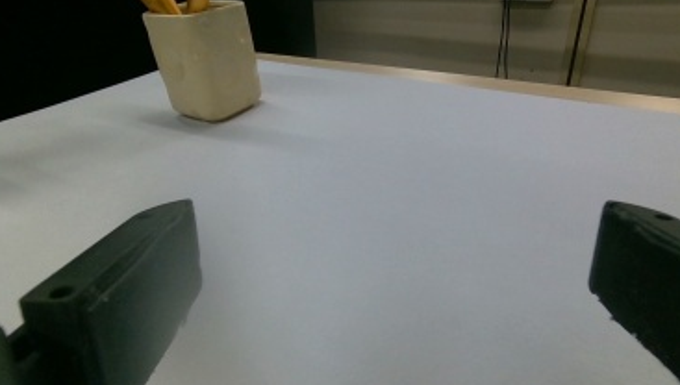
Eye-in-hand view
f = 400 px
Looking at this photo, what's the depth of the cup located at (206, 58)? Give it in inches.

I'd say 15.4 inches.

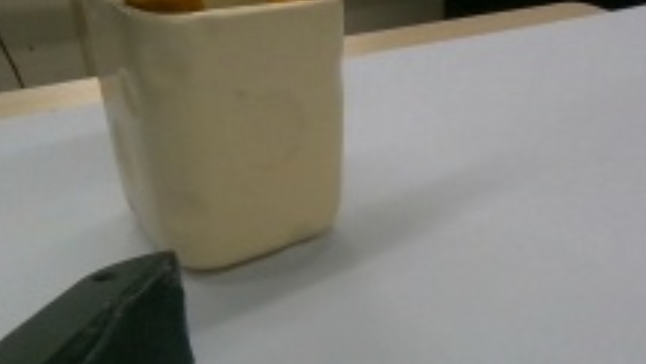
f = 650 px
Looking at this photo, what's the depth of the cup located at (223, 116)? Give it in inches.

I'd say 9.5 inches.

